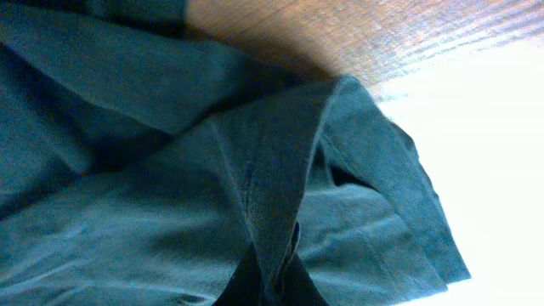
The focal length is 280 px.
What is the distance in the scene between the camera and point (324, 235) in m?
0.15

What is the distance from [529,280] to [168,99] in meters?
0.23

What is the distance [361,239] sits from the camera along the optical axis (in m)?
0.15

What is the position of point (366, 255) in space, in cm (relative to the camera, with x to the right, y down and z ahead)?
(5.3, 5.6, 15.0)

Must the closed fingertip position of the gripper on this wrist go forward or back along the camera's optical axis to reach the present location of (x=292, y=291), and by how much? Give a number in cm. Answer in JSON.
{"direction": "back", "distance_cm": 3.6}

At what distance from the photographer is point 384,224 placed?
0.478 ft

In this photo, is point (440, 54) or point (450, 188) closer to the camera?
point (440, 54)

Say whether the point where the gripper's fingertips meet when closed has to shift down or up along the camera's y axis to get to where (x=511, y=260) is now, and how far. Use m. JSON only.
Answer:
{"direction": "down", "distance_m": 0.028}

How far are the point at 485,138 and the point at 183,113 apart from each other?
0.489 ft

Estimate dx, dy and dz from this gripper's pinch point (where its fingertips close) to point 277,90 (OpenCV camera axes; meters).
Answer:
(0.004, -0.064, 0.036)

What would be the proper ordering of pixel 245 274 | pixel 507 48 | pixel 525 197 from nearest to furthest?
pixel 245 274
pixel 507 48
pixel 525 197

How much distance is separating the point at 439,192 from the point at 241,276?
128 mm

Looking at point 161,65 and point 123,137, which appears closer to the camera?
point 161,65

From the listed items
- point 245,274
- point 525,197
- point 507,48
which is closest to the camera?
point 245,274

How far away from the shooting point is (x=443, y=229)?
5.80 inches

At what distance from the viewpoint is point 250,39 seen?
0.13m

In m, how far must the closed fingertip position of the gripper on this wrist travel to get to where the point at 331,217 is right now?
0.06

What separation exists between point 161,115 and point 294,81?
0.07 metres

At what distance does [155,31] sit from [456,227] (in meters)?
0.19

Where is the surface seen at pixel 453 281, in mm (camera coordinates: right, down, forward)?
(105, 74, 156)

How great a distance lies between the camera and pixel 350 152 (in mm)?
131

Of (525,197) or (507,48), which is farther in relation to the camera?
(525,197)

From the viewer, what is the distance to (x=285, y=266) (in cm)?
7.1

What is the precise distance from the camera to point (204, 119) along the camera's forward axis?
0.13 meters

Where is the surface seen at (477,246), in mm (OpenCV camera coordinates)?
(120, 54, 158)

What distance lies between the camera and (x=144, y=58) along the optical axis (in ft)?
0.41

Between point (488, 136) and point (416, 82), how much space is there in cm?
4.6
